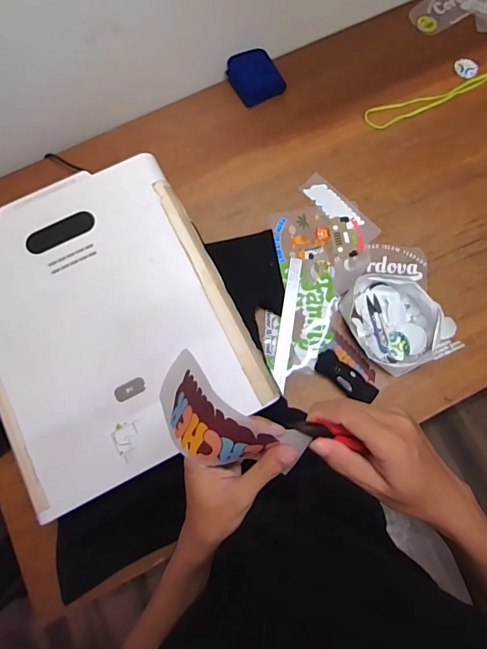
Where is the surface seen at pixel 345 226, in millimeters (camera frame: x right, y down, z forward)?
(222, -214, 872)

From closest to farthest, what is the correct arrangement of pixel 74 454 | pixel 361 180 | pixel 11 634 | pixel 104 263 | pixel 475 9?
pixel 74 454, pixel 104 263, pixel 361 180, pixel 475 9, pixel 11 634

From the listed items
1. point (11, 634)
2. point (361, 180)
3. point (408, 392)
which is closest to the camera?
point (408, 392)

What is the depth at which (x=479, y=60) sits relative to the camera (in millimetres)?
982

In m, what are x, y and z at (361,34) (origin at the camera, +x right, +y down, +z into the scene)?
(0.300, -0.738, 1.022)

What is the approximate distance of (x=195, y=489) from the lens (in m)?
0.335

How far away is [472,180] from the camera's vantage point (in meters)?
0.899

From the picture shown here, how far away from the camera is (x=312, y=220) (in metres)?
0.880

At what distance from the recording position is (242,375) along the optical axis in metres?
0.626

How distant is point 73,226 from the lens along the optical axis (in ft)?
2.270

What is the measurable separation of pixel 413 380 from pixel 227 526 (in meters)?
0.571

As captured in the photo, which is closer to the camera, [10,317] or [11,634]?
[10,317]

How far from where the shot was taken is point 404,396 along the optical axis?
0.776 meters

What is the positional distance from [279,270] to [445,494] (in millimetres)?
604

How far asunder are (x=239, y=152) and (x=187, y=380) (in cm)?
72.8

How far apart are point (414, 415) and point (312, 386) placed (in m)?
0.205

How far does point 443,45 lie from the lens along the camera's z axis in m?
1.004

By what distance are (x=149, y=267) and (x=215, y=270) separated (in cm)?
11.1

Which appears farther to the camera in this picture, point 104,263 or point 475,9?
point 475,9

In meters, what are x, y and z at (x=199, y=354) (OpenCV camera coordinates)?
(-0.070, 0.047, 0.635)

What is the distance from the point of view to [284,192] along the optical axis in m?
0.903

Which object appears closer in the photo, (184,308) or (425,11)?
(184,308)

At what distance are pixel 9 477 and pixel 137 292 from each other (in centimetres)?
43.6
